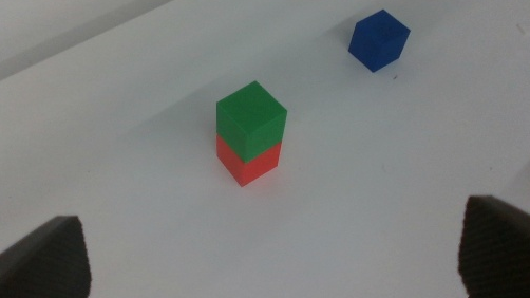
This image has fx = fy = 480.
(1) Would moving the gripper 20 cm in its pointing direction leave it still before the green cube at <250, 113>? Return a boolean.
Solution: true
